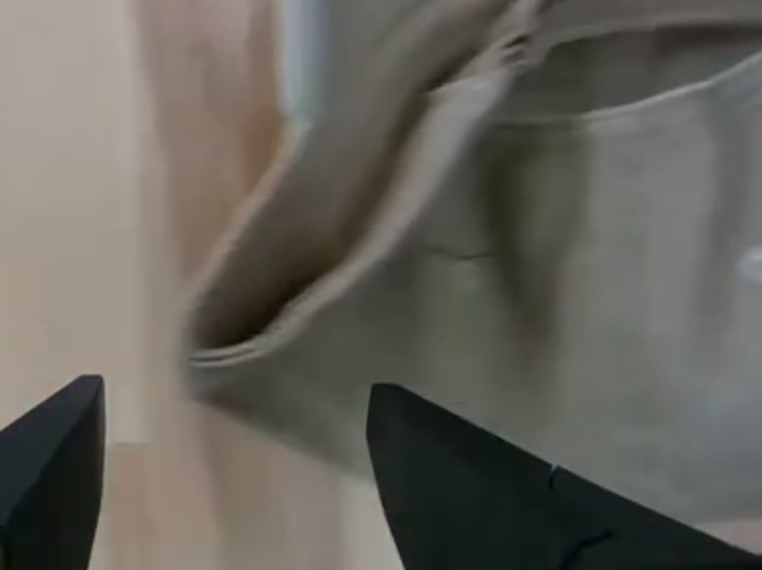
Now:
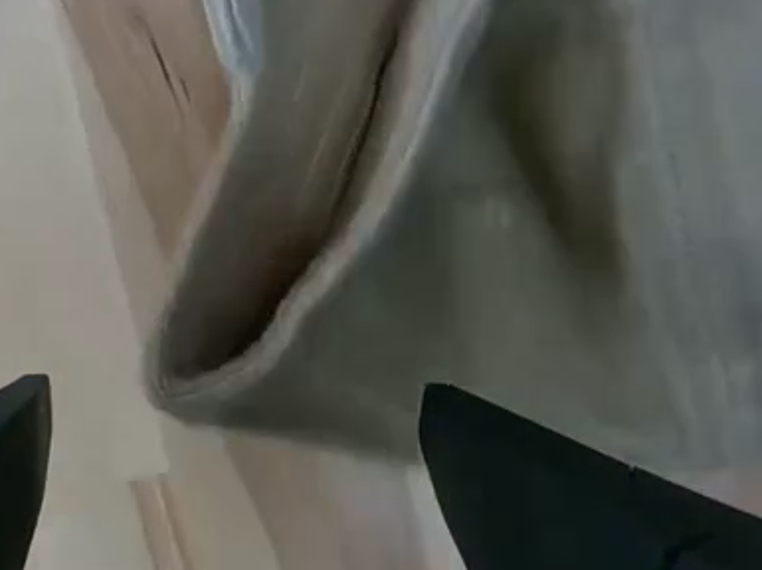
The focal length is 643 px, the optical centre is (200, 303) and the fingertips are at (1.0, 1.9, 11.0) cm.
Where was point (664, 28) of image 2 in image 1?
[621, 160]
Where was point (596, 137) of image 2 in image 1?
[554, 231]
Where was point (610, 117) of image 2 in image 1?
[568, 218]
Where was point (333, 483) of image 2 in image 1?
[282, 473]
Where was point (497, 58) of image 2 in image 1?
[490, 153]
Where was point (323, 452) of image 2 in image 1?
[278, 443]
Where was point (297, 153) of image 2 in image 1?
[321, 191]
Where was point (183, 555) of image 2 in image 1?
[141, 523]
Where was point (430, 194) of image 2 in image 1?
[419, 248]
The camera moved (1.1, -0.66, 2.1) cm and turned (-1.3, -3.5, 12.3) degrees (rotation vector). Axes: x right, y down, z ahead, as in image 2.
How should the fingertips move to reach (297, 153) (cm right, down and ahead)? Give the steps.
Match in image 1: (321, 191)
Lens distortion: small
Without the rotation = (321, 191) rotated by (1.3, 3.5, -12.3) degrees = (334, 147)
Parallax in x = 334 − 297 = 37 px
Pixels from centre = 334 − 200 = 134 px
Depth = (focal length × move right − pixels from centre × move ahead) / parallax = (643 × 1.1 − 134 × 2.1) / 37 = (707.3 − 281.4) / 37 = 425.9 / 37 = 11.5 cm
Right of the camera = (x − centre x) × depth / focal length = (297 − 200) × 11.5 / 643 = 1.7 cm
Down from the camera = (y − centre y) × depth / focal length = (153 − 303) × 11.5 / 643 = -2.7 cm
From the fingertips = (right, down, depth) − fingertips = (1.7, -2.7, 11.5) − (1.0, 1.9, 11.0) = (0.7, -4.6, 0.5) cm
If I closed now, would that point be between the fingertips? no
